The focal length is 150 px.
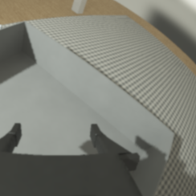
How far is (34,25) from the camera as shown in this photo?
0.350 m

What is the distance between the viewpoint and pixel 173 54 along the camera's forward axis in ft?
2.008

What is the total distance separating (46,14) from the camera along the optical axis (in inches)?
83.50

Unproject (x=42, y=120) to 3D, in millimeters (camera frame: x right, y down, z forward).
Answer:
(-79, 34, 210)

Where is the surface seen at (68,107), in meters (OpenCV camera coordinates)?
(-0.048, 0.015, 0.243)

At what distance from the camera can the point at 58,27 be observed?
384 millimetres

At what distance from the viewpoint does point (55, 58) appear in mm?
238

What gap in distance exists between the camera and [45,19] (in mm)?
387

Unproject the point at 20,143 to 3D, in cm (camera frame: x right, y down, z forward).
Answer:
(-9.7, 6.2, 17.7)

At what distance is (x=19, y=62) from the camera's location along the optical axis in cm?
25.4

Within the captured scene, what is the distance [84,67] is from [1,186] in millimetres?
191

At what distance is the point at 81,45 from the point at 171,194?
382 millimetres

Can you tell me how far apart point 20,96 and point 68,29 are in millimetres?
267

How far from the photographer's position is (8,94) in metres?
0.208

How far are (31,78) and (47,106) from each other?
0.197 feet

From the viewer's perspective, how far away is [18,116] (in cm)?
19.7
